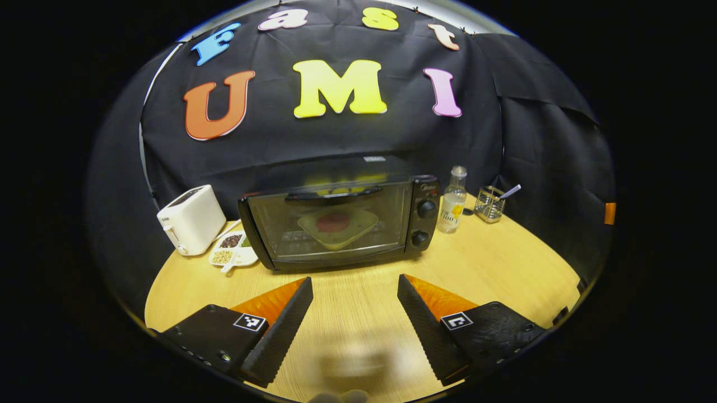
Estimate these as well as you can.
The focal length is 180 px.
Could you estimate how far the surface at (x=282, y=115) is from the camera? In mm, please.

485 millimeters

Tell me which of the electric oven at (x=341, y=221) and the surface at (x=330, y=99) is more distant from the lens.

the surface at (x=330, y=99)

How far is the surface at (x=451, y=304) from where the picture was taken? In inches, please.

3.4 inches

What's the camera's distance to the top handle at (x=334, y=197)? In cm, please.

23.8 centimeters

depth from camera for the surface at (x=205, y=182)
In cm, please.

47.7 centimeters

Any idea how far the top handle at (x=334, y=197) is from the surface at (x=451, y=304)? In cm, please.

19.6 centimeters

